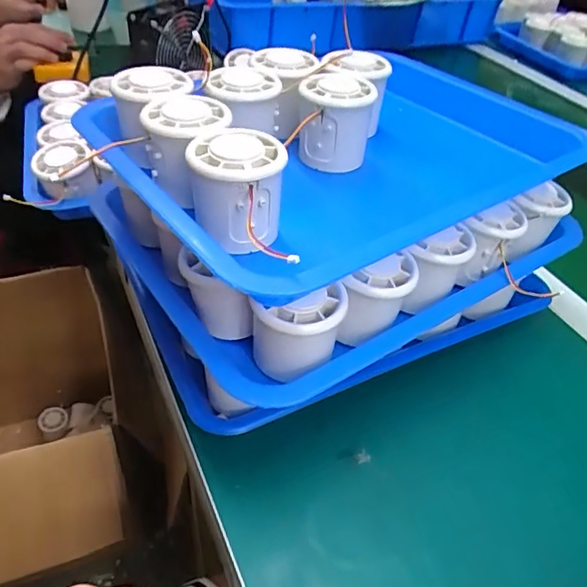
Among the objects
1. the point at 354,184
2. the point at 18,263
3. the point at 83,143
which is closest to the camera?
the point at 354,184

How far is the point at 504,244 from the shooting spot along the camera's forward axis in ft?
1.234

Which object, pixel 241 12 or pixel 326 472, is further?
pixel 241 12

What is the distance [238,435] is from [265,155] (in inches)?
7.10

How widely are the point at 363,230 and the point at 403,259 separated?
18.1 cm

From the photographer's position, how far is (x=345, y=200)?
49.1 centimetres

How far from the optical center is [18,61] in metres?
0.677

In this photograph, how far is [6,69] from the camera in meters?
0.699

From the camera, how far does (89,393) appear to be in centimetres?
110.5

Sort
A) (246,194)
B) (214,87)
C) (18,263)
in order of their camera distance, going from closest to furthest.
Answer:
(246,194), (214,87), (18,263)

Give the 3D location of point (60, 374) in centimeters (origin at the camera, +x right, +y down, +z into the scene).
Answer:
(-46.6, 16.1, 104.0)

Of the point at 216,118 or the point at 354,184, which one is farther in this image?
the point at 354,184

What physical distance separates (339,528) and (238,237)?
19.1 centimetres

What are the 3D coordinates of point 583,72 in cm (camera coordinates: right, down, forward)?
(58.1, -44.4, 104.1)

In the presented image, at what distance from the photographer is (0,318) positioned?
908 millimetres

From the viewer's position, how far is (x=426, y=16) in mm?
1047

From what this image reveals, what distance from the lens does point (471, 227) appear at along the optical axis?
367mm

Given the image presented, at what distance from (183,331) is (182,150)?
11.0cm

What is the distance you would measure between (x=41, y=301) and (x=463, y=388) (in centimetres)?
76.9

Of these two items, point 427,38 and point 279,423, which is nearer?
point 279,423

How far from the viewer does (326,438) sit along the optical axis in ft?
1.177

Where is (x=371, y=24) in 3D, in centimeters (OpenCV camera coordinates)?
(15.0, -51.8, 100.0)

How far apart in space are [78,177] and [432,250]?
1.167ft
